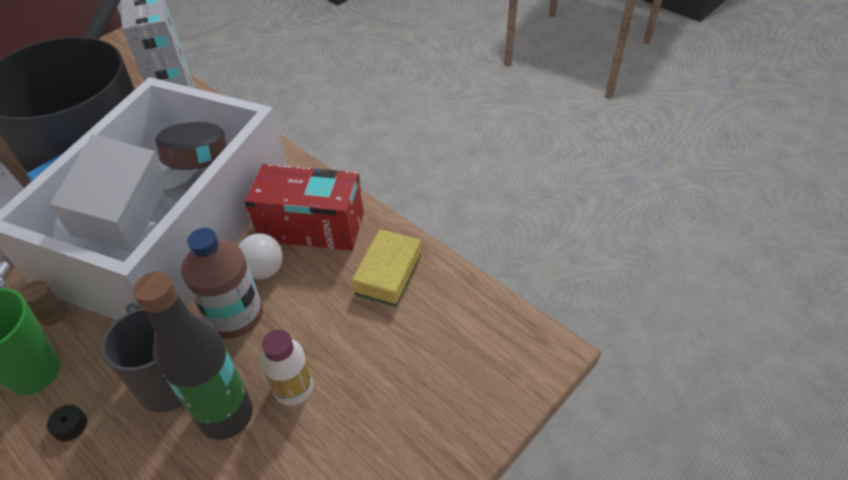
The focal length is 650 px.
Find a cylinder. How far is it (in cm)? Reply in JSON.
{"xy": [43, 302], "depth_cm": 75.3}
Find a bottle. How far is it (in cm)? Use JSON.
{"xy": [221, 284], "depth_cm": 69.0}
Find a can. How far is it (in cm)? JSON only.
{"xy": [190, 145], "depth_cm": 79.2}
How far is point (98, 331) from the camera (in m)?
0.773
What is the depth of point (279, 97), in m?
2.225
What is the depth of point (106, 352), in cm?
65.0
